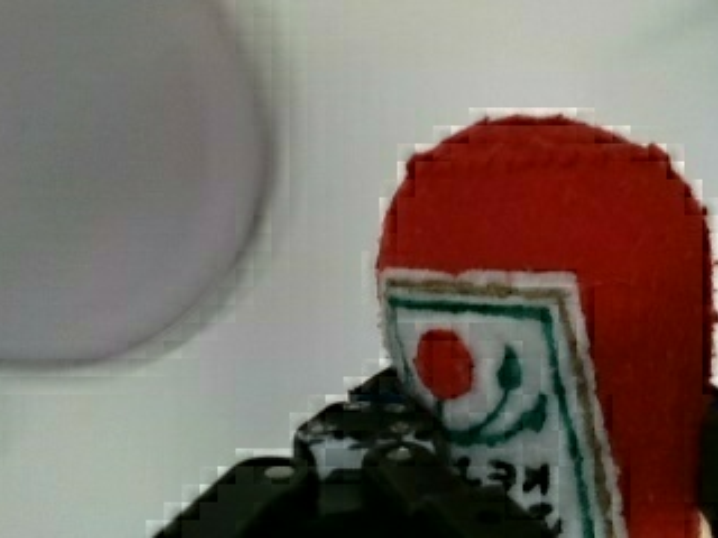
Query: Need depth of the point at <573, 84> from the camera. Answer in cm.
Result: Roughly 37.4 centimeters.
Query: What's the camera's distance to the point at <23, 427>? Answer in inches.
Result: Roughly 13.6 inches.
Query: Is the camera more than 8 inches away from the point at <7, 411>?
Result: Yes.
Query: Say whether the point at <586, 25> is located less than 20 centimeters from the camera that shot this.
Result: No.
